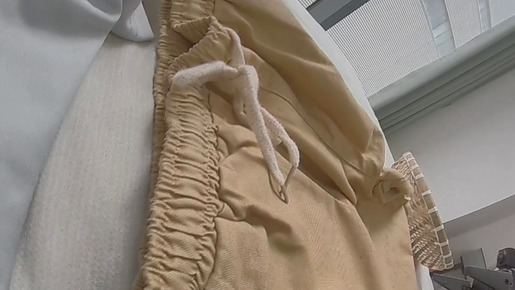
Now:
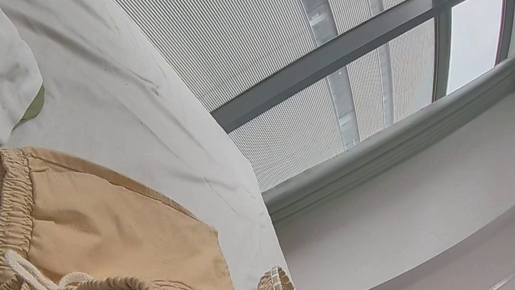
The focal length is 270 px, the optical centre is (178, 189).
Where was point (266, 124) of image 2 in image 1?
[358, 26]
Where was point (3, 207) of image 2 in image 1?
out of view
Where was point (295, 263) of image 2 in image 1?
hidden
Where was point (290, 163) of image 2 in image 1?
[384, 72]
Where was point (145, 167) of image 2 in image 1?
hidden
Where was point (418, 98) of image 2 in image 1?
out of view
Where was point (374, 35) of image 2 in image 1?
out of view
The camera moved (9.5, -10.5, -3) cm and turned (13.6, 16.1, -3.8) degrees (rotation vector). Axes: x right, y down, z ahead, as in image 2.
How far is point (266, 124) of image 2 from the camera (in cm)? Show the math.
Same point in image 1: (358, 26)
Lens distortion: too large to triangulate
Depth: about 157.4 cm
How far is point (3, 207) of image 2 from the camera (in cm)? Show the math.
Same point in image 1: out of view, so can't triangulate
Depth: about 18.8 cm
